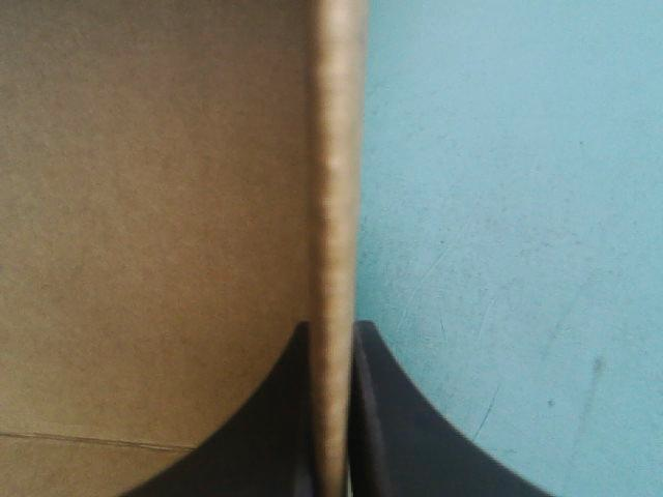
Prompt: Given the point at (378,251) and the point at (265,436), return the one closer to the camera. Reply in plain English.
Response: Of the two, the point at (378,251) and the point at (265,436), the one nearest the camera is the point at (265,436).

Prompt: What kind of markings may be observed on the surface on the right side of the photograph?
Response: Faint scratches and dark smudges

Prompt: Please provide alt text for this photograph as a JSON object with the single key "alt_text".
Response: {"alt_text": "Close-up of a blurred brown edge running vertically between a brown panel on the left and a light blue-green surface on the right, with a dark gripper at the bottom."}

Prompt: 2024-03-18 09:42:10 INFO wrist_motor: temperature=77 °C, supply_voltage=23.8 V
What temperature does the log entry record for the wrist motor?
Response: The log entry records a wrist motor temperature of 77 °C.

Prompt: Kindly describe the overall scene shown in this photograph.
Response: A brown panel resembling cardboard fills the left side of the view, and a pale blue-green surface fills the right. A blurred, vertical brown edge separates the two in the foreground. Dark, angular parts, apparently belonging to the gripper, extend into view from the bottom.

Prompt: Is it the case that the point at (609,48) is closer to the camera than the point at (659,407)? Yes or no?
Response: No

